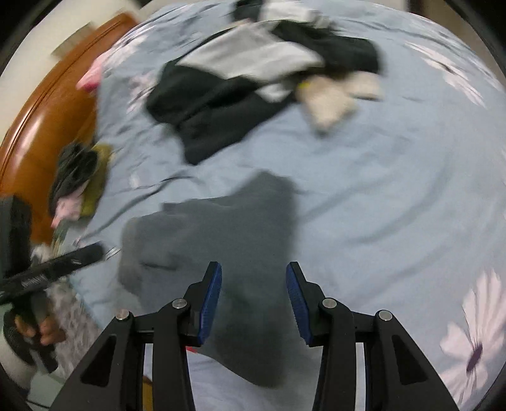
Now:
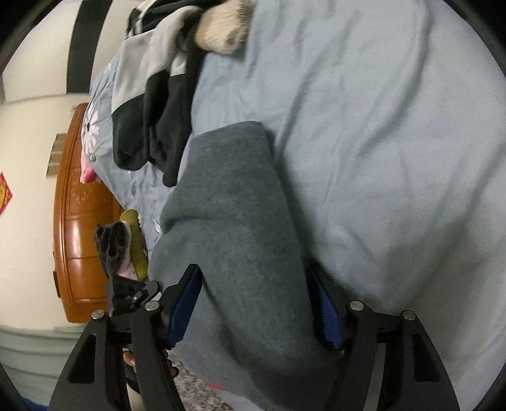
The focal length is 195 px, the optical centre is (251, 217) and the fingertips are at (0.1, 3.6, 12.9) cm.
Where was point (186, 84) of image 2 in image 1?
[266, 110]
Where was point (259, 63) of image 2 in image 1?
[330, 153]
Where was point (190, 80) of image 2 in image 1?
[271, 110]
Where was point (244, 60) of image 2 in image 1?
[321, 139]
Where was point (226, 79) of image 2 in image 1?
[299, 138]
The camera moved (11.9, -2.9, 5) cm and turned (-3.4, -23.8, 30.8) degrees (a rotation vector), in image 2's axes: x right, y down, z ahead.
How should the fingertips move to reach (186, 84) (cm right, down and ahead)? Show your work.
Match in image 1: (266, 110)
Lens distortion: too large to triangulate
Depth by eye ≈ 20.0 cm
Right of the camera ≈ -8.5 cm
Down from the camera ≈ -17.4 cm
From the fingertips = (right, down, depth) - fingertips = (-8.5, -17.4, 20.0) - (0.1, 3.6, 12.9) = (-8.6, -21.0, 7.1) cm
Between the fingers? no
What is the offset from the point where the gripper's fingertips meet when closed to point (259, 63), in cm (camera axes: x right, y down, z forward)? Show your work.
Match in image 1: (330, 153)
Lens distortion: noticeable, but triangulation still works here
Corrected for the turn = (330, 153) rotated by (3.4, 23.8, -30.8) degrees = (382, 55)
Disparity in x = 382 - 259 = 123 px
Pixels from centre = 382 - 251 = 131 px
Depth = (focal length · move right - pixels from centre · move ahead) / disparity = (195 · 11.9 - 131 · 5) / 123 = (2320.5 - 655) / 123 = 1665.5 / 123 = 13.5 cm
Right of the camera ≈ 0.7 cm
Down from the camera ≈ -14.0 cm
From the fingertips = (right, down, depth) - fingertips = (0.7, -14.0, 13.5) - (0.1, 3.6, 12.9) = (0.6, -17.6, 0.6) cm
Between the fingers? no
